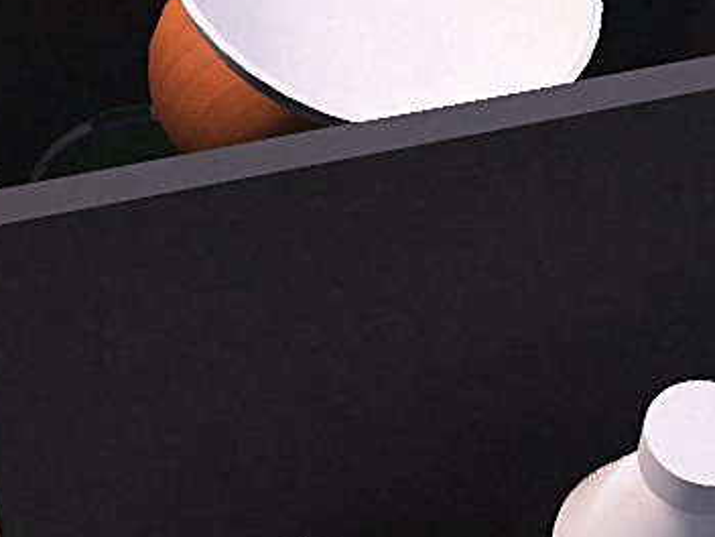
Input: Estimate how far from the lens the surface at (494, 273) is.
Output: I'd say 59.0 centimetres.
Input: Identify the one closer to the camera: the surface at (177, 133) or the surface at (634, 208).
Output: Closer: the surface at (634, 208)
Input: how far away is the surface at (504, 352) from the surface at (494, 273)
Output: It comes to 3.9 centimetres.
Input: Could you estimate how far the surface at (220, 200) is from the camera?
Output: The depth is 53.4 centimetres.
